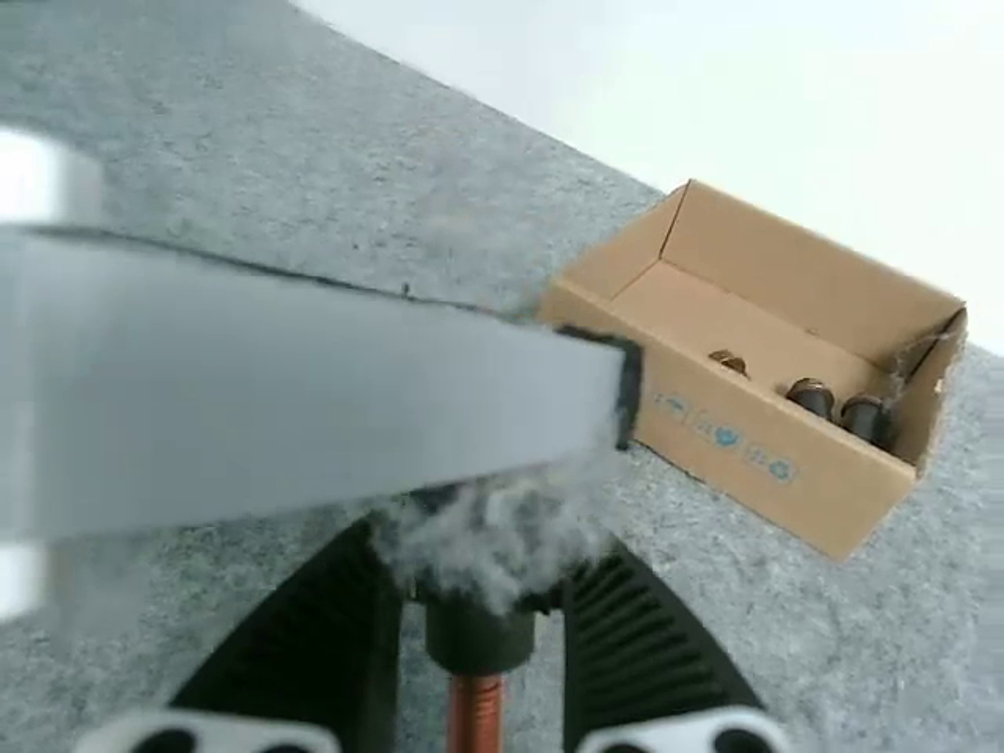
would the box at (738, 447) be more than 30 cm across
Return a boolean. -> False
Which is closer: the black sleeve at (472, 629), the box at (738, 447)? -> The black sleeve.
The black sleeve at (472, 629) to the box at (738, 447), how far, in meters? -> Around 0.181 m.
